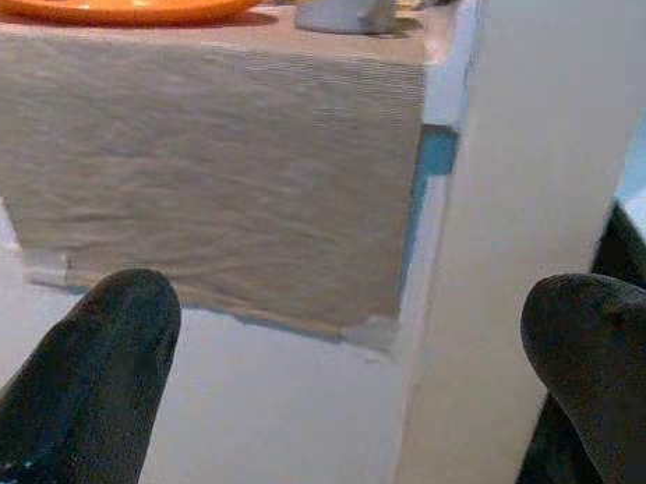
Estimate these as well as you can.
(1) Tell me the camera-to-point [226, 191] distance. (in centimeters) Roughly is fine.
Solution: 39
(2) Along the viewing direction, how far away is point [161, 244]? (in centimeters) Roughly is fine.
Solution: 44
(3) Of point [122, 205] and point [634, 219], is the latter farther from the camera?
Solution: No
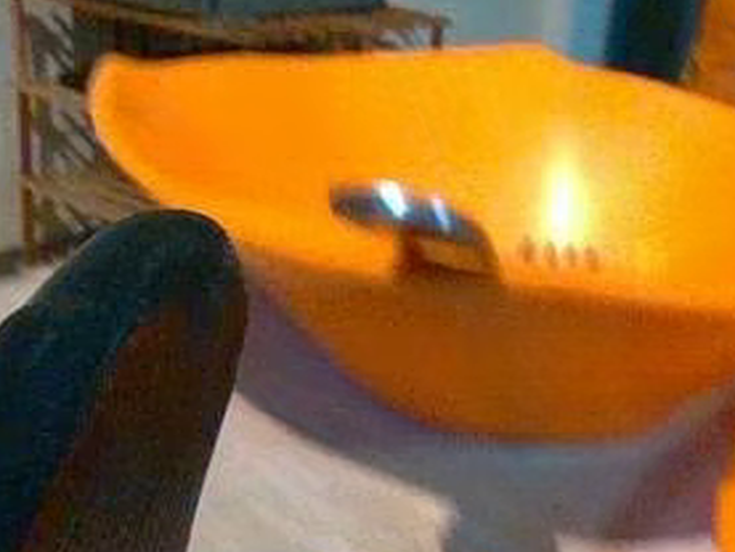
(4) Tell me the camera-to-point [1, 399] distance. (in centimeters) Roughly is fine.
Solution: 7
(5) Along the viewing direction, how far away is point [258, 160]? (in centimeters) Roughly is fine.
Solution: 28
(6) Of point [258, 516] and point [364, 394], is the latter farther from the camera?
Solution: Yes
